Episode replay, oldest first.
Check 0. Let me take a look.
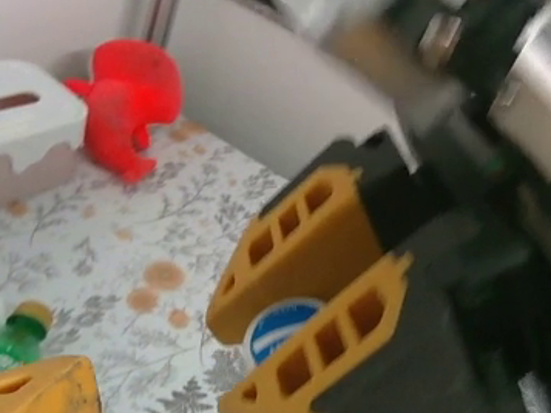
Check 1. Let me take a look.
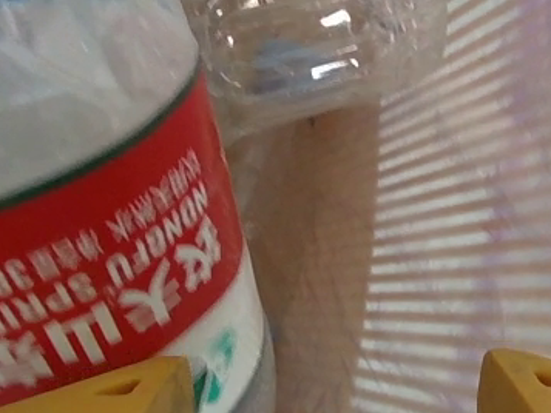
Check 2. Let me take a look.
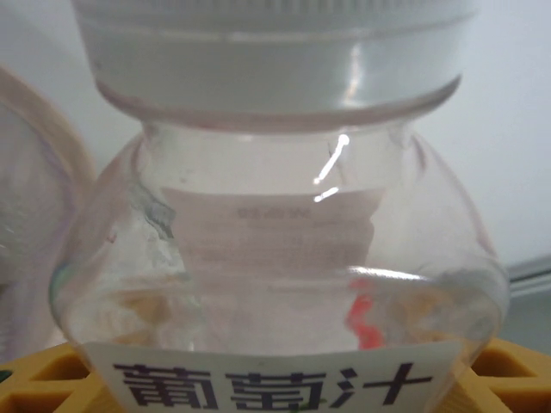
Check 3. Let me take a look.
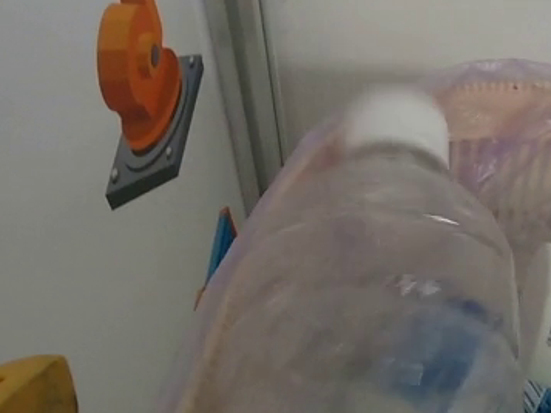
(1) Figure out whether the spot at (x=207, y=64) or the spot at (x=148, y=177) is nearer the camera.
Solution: Closer: the spot at (x=148, y=177)
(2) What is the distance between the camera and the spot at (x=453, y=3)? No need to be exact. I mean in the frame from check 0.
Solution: The camera is 10 centimetres from the spot at (x=453, y=3).
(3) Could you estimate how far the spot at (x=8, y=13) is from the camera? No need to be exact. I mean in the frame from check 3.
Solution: That's 22 centimetres.
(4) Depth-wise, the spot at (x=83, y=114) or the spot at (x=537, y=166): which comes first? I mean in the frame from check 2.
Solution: The spot at (x=83, y=114) is nearer.
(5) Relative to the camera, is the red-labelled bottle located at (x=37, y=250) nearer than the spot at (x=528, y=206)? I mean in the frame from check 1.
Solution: yes
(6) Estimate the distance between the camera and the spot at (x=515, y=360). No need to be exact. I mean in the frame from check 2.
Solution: 6 centimetres from the camera.
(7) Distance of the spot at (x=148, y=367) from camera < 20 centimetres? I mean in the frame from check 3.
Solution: no
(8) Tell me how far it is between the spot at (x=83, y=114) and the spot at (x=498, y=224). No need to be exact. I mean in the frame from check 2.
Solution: 76 centimetres or so.
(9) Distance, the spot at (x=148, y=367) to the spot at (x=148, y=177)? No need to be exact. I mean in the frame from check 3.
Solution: Roughly 11 centimetres.
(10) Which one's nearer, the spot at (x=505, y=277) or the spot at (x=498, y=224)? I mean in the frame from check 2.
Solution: Going with the spot at (x=498, y=224).
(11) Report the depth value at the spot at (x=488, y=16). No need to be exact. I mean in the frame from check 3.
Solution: The spot at (x=488, y=16) sits about 41 centimetres away.
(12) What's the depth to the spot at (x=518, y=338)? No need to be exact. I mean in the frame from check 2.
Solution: Estimated at 79 centimetres.
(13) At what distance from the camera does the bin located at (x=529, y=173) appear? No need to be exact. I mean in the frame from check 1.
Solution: It's 13 centimetres away.
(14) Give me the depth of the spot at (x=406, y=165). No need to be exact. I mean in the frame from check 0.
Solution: Depth: 17 centimetres.
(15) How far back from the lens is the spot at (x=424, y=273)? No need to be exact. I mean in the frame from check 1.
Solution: 15 centimetres or so.
